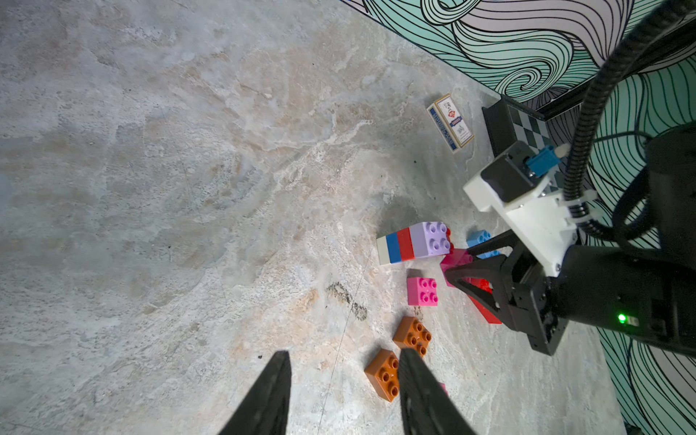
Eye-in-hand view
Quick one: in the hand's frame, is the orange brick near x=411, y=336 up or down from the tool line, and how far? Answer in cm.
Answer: down 14 cm
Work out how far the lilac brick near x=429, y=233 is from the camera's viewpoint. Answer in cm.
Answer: 25 cm
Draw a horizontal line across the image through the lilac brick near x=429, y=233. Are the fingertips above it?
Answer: no
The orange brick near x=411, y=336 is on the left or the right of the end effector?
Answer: right
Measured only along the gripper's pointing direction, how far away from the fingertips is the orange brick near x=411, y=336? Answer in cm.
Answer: 13 cm
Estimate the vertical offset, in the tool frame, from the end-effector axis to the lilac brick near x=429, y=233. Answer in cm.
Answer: down 3 cm
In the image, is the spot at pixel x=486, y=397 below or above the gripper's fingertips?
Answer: below
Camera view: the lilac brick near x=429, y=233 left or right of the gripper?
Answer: right
